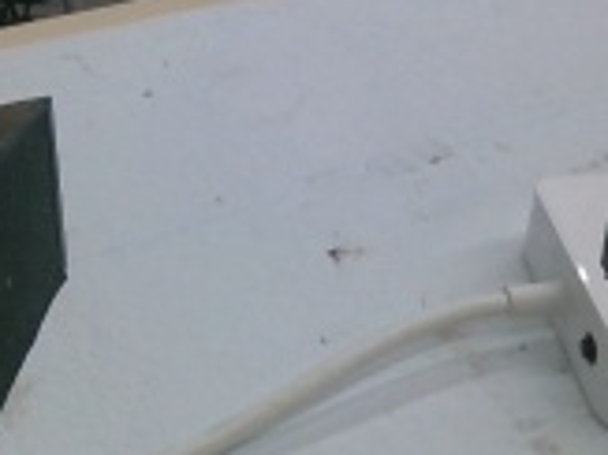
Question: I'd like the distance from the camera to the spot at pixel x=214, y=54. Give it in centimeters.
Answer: 43.7 cm

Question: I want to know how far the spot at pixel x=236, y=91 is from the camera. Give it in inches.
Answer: 15.9 in

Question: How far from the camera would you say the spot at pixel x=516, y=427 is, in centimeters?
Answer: 24.3 cm

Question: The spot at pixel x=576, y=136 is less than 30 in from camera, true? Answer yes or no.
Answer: Yes

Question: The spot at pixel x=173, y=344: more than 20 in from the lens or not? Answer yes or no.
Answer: No

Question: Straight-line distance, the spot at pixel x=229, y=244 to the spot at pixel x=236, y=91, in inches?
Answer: 4.8 in

